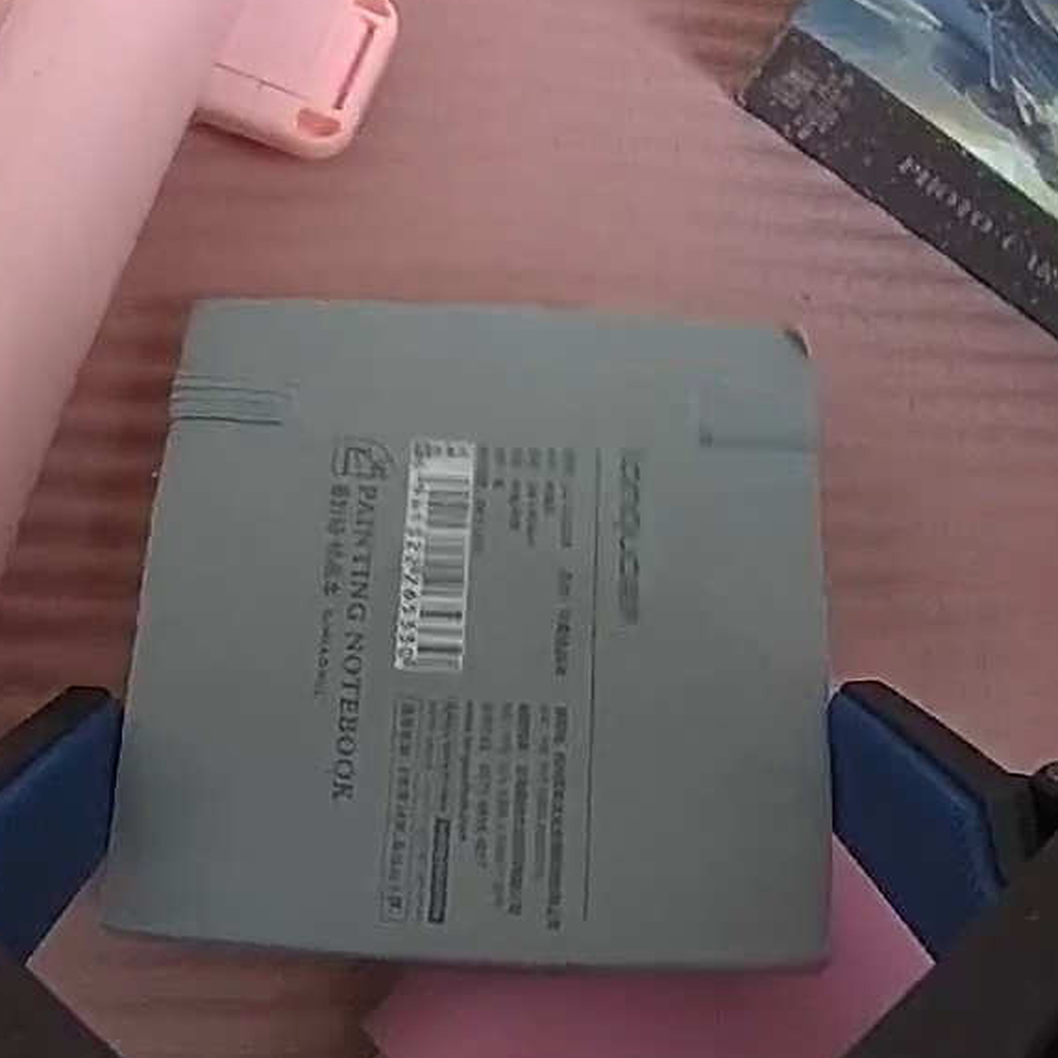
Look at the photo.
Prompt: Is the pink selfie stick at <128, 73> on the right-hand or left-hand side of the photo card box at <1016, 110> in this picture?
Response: Left

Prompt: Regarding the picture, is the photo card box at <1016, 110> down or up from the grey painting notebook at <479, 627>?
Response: Up

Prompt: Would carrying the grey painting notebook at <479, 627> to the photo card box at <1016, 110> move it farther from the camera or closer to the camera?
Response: Farther

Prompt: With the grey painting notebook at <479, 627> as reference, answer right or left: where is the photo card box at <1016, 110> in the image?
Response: Right

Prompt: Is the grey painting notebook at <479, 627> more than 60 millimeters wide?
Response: Yes

